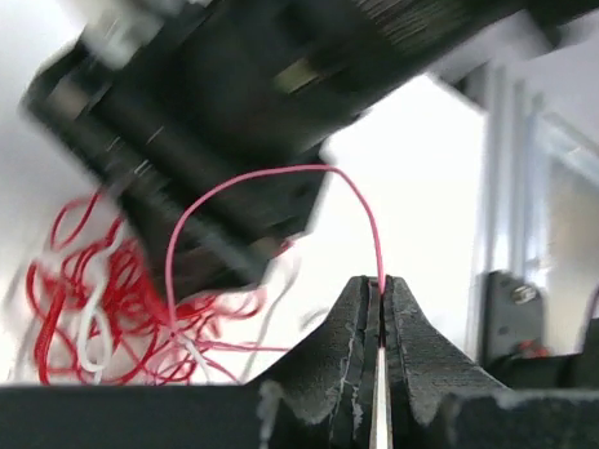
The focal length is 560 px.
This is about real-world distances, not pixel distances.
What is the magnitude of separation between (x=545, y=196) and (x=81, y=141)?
1.493 ft

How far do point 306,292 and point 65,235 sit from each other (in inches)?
5.50

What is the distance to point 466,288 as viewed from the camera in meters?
0.434

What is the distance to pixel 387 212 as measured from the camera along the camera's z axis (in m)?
0.412

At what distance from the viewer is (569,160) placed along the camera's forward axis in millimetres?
570

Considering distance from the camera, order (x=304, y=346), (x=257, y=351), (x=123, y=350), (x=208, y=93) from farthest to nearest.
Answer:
(x=257, y=351) > (x=123, y=350) > (x=208, y=93) > (x=304, y=346)

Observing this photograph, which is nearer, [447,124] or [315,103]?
[315,103]

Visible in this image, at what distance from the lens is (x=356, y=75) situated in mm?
168

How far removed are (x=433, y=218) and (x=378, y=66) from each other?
0.288 m

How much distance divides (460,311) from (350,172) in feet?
0.457

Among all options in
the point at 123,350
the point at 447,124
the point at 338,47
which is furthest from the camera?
the point at 447,124

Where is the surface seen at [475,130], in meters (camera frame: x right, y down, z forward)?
(0.161, -0.086, 0.496)

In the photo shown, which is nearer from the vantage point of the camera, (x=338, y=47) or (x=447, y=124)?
(x=338, y=47)

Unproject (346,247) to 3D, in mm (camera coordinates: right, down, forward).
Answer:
(33, 16, 384)

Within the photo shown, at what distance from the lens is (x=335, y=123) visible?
0.616 ft

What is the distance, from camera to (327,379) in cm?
8.0

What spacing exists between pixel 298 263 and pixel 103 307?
0.117 meters

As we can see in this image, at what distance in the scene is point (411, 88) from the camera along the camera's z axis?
0.464 m

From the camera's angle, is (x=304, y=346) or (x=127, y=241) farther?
(x=127, y=241)

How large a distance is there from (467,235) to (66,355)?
305mm

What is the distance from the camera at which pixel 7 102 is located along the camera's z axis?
0.303 m

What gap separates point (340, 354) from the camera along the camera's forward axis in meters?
0.090

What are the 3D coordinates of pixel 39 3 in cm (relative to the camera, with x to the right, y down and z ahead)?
(-13.9, -12.0, 32.5)
